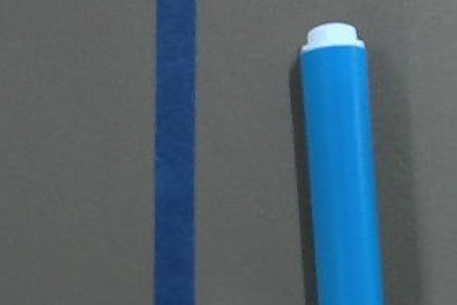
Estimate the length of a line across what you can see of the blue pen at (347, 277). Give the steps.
Actual size ~ 1.5 cm
Endpoints: (316, 280), (380, 275)
Size in the image = sqrt((380 - 316)**2 + (280 - 275)**2) = 64 px
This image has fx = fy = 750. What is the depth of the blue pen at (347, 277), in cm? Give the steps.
Distance from the camera = focal length * actual size / size in the image = 750 * 1.5 / 64 = 17.6 cm
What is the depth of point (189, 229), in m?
0.186
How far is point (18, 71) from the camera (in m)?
0.187
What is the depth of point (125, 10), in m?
0.188
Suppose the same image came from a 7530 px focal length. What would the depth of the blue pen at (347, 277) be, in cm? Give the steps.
Distance from the camera = focal length * actual size / size in the image = 7530 * 1.5 / 64 = 176.5 cm
